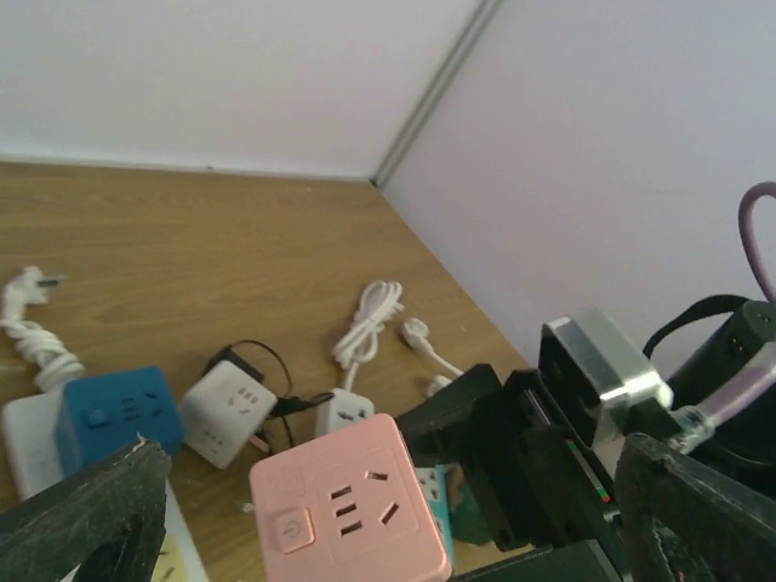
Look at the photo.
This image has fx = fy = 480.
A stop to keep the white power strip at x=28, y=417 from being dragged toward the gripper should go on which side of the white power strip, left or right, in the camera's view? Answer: right
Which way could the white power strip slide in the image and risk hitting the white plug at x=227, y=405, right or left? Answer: right
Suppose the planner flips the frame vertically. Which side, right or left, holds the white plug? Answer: left
